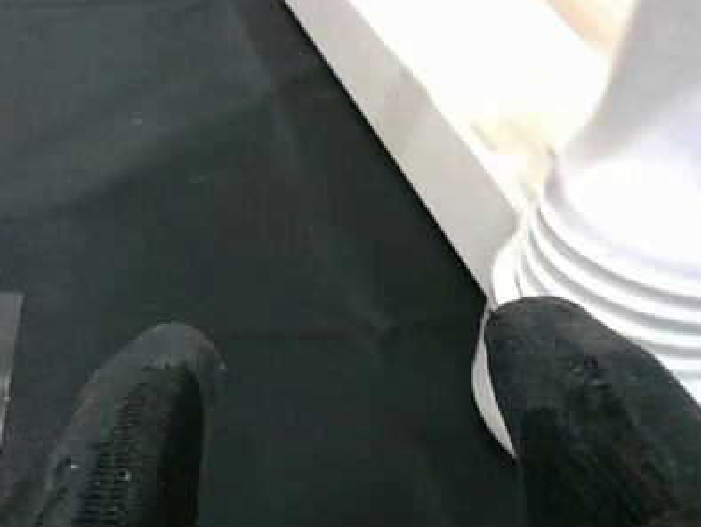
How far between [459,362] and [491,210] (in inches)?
1.65

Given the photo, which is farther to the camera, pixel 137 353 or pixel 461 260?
pixel 461 260

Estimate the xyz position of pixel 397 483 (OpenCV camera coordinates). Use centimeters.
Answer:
(1.1, 5.1, 16.7)

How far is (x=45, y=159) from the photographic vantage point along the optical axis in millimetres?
251

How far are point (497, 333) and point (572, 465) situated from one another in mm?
27

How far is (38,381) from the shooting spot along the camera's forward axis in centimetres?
17.9

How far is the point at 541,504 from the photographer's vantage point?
0.255ft

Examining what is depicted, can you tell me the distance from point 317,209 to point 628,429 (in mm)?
181

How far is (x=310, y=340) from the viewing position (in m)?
0.199

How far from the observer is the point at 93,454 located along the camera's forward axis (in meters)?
0.067

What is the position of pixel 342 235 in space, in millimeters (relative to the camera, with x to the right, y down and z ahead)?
(-3, -9, 233)

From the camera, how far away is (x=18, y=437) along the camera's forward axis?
16.7cm

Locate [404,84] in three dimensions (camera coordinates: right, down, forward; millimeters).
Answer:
(18, -60, 243)

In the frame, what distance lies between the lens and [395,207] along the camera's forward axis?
0.811 ft

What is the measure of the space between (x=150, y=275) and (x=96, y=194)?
0.148 feet

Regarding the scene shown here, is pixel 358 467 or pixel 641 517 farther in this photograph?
pixel 358 467

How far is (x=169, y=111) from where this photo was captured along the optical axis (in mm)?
280

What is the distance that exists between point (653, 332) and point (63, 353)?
0.141 meters

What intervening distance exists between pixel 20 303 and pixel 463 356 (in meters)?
0.125

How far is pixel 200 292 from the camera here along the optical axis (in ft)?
0.683

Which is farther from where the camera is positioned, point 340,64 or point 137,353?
point 340,64

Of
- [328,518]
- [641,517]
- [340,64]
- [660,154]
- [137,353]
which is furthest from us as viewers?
[340,64]

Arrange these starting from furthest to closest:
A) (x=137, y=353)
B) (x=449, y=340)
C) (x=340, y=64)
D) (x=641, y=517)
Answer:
1. (x=340, y=64)
2. (x=449, y=340)
3. (x=137, y=353)
4. (x=641, y=517)
